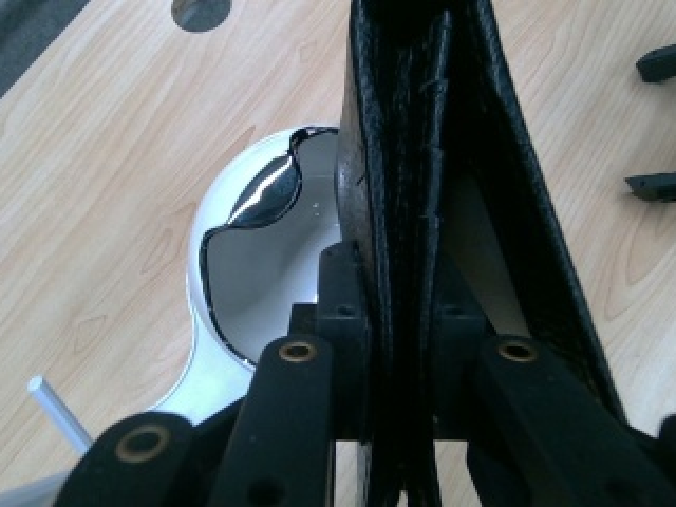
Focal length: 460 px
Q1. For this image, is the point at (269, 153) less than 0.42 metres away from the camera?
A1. Yes.

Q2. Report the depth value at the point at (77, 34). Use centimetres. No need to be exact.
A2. About 37 centimetres.

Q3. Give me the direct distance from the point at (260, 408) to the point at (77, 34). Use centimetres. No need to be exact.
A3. About 42 centimetres.

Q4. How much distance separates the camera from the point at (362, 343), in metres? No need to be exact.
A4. About 0.08 metres.

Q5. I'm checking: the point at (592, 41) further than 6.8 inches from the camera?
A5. Yes.

